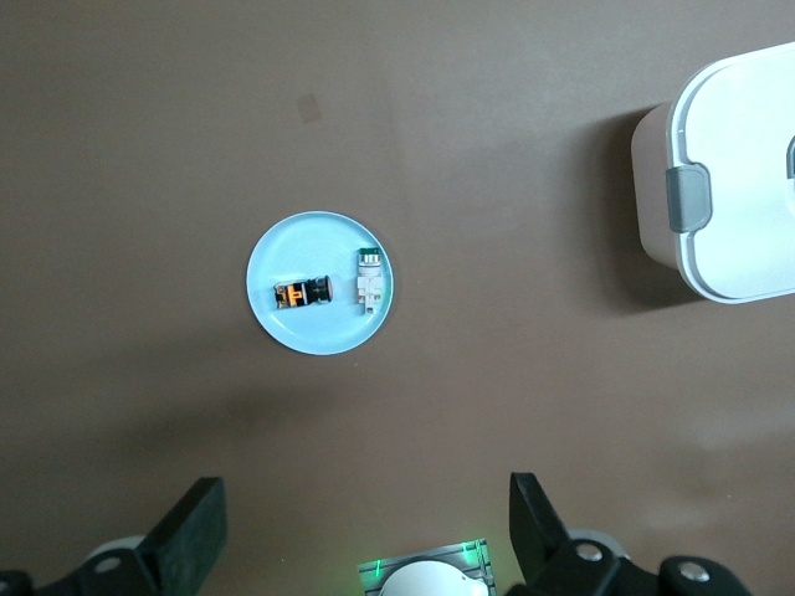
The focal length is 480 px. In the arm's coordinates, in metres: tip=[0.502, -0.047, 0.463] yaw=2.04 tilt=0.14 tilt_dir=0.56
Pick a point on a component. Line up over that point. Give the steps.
Component: at (368, 282)
Where the gripper would land: (388, 270)
Offset right in the picture ≈ -0.025 m
Offset up in the picture ≈ -0.011 m
Picture right, in the arm's axes = (cos(yaw), sin(yaw)) = (cos(2.04), sin(2.04)) = (-0.452, 0.892)
Picture up, in the arm's axes = (-sin(yaw), cos(yaw)) = (-0.892, -0.452)
Move = offset right × picture right + offset up × picture up = -0.025 × (-0.452, 0.892) + (-0.011) × (-0.892, -0.452) = (0.021, -0.017) m
Target = tip + move = (0.502, -0.047) + (0.021, -0.017) = (0.523, -0.064) m
Distance to move = √(0.021² + (-0.017)²) = 0.027 m
Lined up before the move (within 0.02 m)? 0.027 ≥ 0.02, so no
